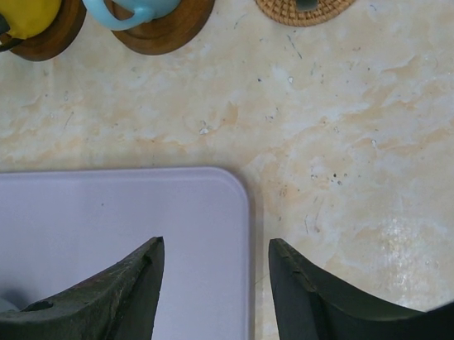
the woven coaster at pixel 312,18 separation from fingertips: 21.5cm
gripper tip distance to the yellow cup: 29.2cm
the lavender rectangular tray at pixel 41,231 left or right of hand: left
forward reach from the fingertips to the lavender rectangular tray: 10.4cm
